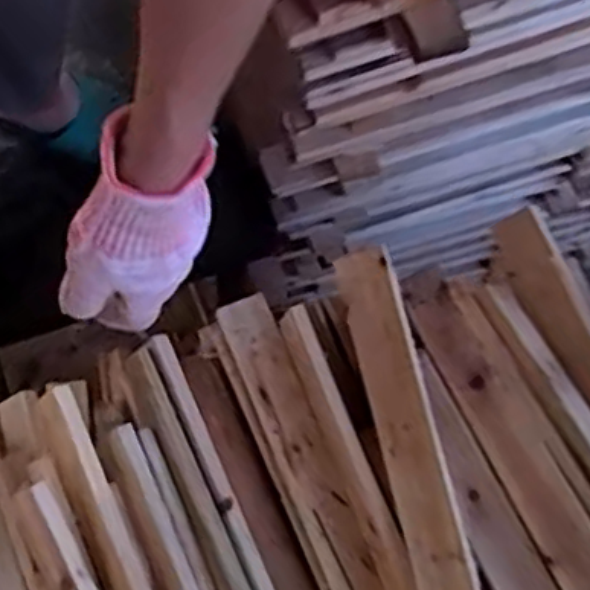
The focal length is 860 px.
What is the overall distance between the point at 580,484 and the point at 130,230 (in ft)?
1.332

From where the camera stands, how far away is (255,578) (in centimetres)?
67.2

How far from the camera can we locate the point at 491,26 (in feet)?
2.348

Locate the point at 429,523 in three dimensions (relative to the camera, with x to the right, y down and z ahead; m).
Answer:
(0.098, 0.169, 0.625)

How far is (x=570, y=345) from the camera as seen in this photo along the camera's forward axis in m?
0.727

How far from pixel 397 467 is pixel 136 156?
32.9cm

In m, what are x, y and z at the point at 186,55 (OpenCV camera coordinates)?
(-0.044, -0.096, 0.355)

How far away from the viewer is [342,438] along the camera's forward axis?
0.685 metres

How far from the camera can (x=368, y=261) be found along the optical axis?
2.207 feet

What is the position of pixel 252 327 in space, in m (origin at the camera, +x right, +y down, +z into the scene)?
(-0.036, 0.028, 0.713)

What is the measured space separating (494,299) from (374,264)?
0.388 feet

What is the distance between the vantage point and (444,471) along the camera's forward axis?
2.093 ft

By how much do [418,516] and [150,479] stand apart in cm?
21.5

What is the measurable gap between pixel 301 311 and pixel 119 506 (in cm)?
21.3

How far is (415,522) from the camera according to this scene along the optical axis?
627 millimetres

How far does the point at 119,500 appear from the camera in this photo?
26.46 inches

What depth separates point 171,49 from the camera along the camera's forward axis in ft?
1.181

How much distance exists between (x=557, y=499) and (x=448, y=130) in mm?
391
